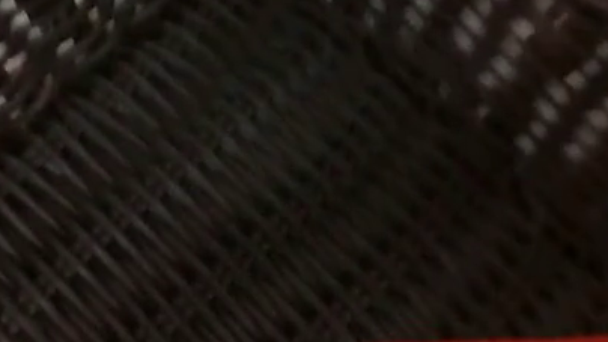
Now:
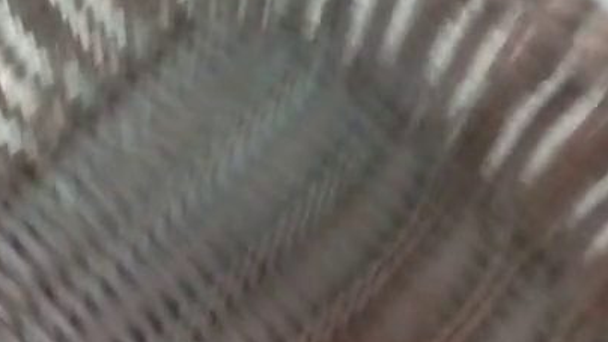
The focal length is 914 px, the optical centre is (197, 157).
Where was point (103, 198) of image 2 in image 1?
[91, 172]
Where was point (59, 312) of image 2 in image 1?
[41, 293]
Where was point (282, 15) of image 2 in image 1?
out of view
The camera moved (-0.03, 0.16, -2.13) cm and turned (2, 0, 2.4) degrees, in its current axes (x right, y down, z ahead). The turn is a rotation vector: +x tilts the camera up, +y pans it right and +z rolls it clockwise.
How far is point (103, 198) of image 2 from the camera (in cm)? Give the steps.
Match in image 1: (91, 172)
Lens distortion: small
With the camera's turn undone = (91, 172) rotated by (-2, 0, -2.4) degrees = (92, 208)
Shift in x = 92 - 103 = -11 px
Pixels from centre = 92 - 197 = -105 px
Depth = (focal length · move right - pixels from centre · move ahead) / shift = (914 · (-0.03) - (-105) · (-2.13)) / (-11) = (-27.42 - 223.65) / (-11) = -251.07 / (-11) = 22.8 cm
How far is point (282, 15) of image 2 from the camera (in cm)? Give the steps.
Match in image 1: out of view, so can't triangulate
Estimated depth ≈ 24.3 cm
